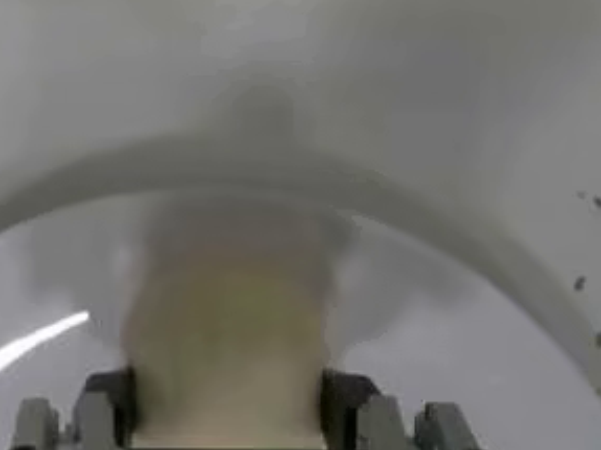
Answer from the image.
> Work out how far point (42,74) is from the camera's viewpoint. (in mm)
Estimated at 239 mm.
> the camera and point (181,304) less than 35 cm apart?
Yes.
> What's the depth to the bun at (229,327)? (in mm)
246 mm.
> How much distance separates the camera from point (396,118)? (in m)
Approximately 0.264 m.
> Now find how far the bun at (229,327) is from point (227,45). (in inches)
I get 4.0 in.
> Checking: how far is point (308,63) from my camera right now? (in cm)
25.9 cm.
